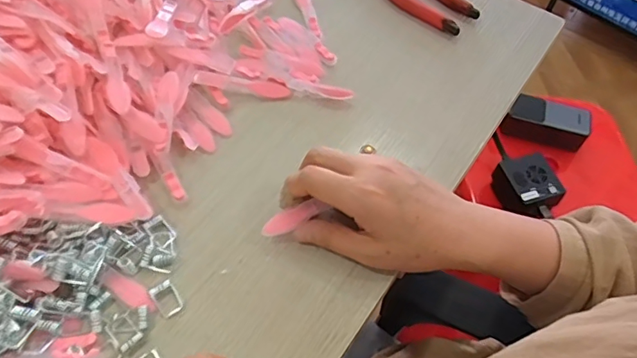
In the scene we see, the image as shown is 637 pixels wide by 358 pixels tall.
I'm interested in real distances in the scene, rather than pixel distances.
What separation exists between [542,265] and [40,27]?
41.4 cm

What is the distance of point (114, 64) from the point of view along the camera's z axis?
0.399 metres

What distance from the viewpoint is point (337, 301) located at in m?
0.331

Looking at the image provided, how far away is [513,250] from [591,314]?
0.067 metres

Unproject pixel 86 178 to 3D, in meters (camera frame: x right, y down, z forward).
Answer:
(-0.153, 0.000, 0.353)

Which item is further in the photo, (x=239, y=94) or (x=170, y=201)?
(x=239, y=94)

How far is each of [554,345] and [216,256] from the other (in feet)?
0.714

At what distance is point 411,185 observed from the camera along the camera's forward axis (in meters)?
0.318

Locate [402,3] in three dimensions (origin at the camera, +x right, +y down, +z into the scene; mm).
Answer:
(80, -168, 465)

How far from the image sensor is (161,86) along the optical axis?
40.0 centimetres

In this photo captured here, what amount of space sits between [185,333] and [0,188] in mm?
145

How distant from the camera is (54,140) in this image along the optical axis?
377mm

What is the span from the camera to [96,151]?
366 mm

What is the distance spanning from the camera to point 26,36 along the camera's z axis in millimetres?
411

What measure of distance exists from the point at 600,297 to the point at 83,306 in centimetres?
33.7

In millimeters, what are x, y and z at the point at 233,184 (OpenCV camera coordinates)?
(-62, 4, 382)

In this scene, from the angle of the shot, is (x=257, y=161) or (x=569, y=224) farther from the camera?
(x=257, y=161)

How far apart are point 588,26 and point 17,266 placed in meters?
1.596

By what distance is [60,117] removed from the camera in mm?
355

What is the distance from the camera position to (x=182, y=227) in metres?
0.358
